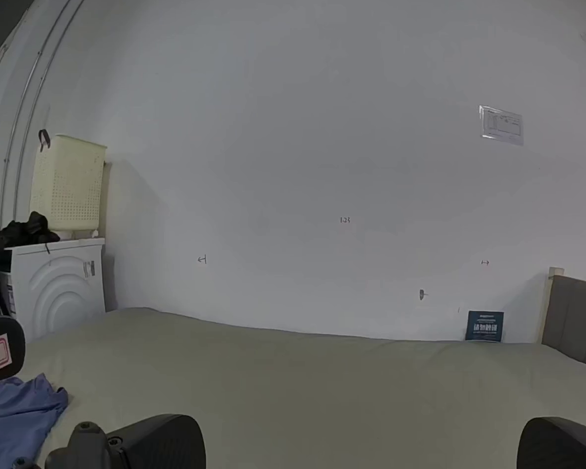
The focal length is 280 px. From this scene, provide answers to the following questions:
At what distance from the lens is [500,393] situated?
496mm

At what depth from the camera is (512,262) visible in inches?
36.98

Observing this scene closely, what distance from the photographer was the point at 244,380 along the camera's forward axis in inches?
26.47

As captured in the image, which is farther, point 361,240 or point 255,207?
point 255,207

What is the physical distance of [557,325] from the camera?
70.2 cm

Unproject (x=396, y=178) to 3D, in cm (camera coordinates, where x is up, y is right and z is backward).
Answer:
(23.6, 40.4, -107.8)

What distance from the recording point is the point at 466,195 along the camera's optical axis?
1.004 meters

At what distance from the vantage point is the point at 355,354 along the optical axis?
0.858m

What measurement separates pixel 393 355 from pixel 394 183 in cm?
66.5

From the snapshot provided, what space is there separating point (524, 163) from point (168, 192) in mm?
1659

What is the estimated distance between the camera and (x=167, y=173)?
1347 millimetres

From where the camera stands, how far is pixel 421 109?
1059 mm

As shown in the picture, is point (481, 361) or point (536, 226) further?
point (536, 226)

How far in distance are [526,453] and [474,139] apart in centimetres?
127.1

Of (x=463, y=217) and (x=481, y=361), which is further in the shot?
(x=463, y=217)

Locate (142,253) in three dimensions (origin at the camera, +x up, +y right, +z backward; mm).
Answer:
(-69, -800, -1381)

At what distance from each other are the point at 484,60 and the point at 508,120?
33.6 centimetres

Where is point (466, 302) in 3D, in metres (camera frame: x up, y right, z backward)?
(-0.271, 0.713, -0.986)

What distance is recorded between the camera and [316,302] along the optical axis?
3.735ft

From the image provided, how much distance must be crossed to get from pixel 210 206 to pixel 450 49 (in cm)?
133.1

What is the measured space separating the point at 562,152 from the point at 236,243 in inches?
62.60
